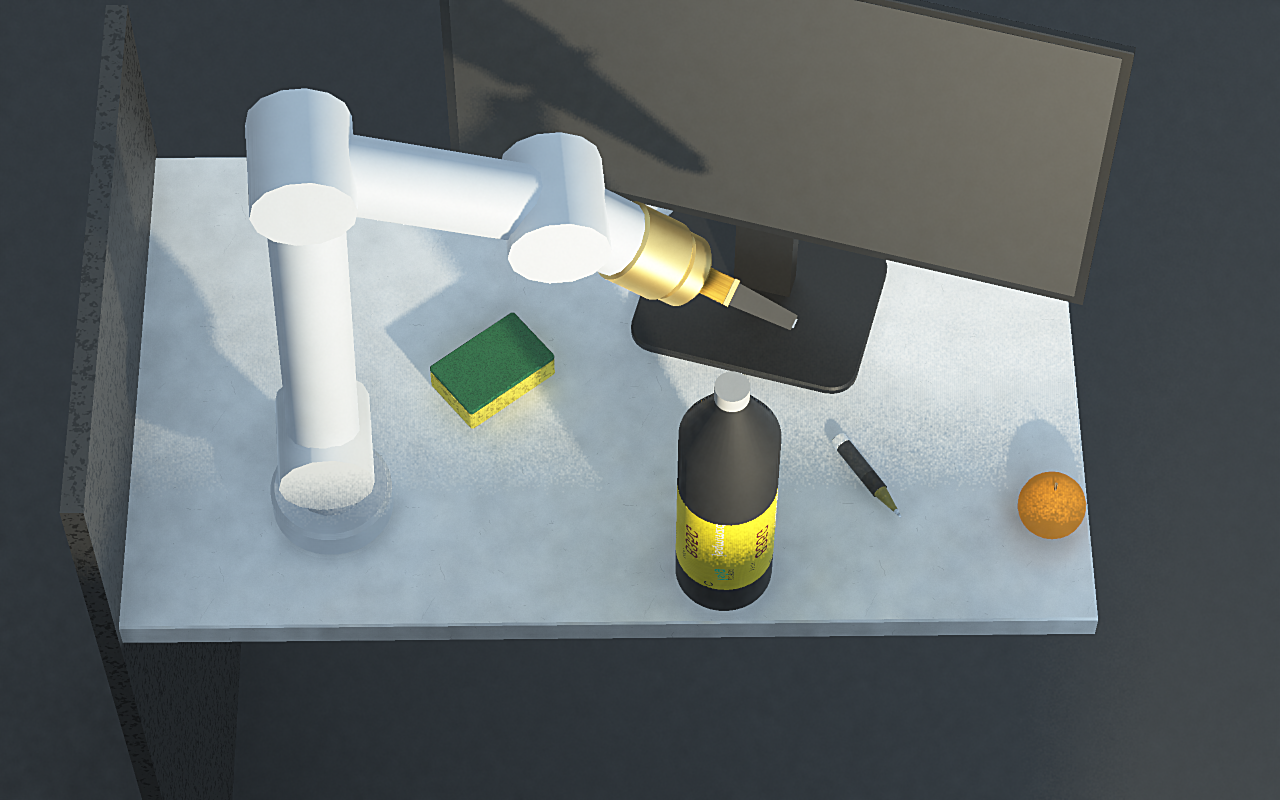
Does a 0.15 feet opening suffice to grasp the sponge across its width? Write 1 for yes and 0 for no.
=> 0
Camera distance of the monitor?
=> 9.8 feet.
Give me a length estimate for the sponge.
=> 0.3 feet.
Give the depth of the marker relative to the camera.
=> 10.2 feet.
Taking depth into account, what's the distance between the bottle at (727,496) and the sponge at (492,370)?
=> 1.2 feet.
